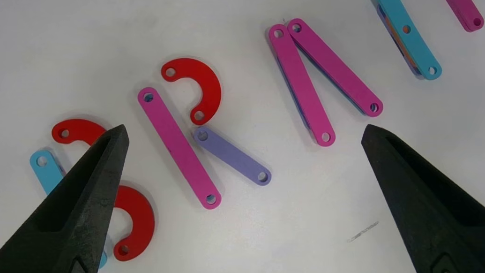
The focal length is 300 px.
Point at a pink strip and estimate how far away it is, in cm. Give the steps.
Position in the image: (186, 160)
Opposite edges: (142, 89), (215, 207)
Size in the image = √((215 - 142)² + (207 - 89)²) = 139 px
Physical size ≈ 13.1 cm
Depth = focal length · physical size / size in the image = 300 · 13.1 / 139 = 28.3 cm
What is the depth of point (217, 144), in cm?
29.4
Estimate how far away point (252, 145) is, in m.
0.30
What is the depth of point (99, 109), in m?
0.29
